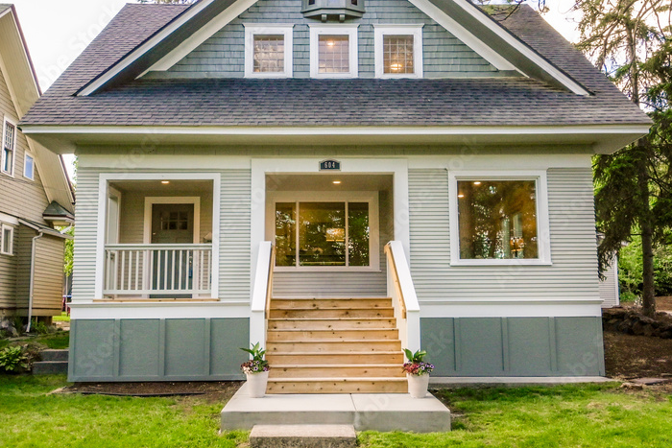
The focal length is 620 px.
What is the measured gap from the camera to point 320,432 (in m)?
5.71

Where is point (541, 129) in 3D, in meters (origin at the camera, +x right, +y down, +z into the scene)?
(2.85, -1.32, 8.63)

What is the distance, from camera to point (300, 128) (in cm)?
855

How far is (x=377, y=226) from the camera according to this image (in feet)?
36.7

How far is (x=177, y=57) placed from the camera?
32.8ft

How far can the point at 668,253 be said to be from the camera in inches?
857

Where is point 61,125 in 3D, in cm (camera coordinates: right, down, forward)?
(-374, -135, 832)

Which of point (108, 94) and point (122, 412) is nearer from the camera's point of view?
point (122, 412)

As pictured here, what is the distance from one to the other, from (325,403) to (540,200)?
4631 mm

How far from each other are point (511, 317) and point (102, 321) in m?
5.77

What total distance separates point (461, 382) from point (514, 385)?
2.25 feet

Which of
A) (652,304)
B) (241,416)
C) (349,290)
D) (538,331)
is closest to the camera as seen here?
(241,416)

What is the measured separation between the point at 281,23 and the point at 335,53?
1013 millimetres

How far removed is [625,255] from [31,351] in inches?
982

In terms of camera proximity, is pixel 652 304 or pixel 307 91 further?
pixel 652 304

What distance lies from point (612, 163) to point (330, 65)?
6497 mm

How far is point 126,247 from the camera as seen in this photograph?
885 centimetres

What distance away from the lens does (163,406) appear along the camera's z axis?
7.10 meters

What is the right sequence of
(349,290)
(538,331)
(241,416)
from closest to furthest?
(241,416), (538,331), (349,290)

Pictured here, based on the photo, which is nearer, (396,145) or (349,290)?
(396,145)

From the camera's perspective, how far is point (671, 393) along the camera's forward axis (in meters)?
7.47

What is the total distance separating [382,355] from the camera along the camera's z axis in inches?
313

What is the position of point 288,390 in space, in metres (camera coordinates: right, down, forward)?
(-0.56, 1.97, 7.26)
